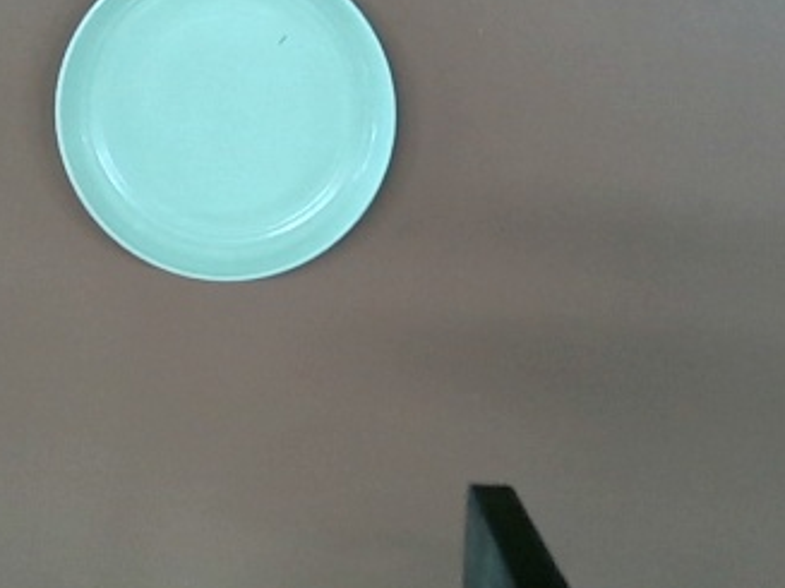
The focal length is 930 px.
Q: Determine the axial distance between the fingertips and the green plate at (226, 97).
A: roughly 407mm
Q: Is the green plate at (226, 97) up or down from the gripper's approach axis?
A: up
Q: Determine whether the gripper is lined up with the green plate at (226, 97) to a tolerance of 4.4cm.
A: nope
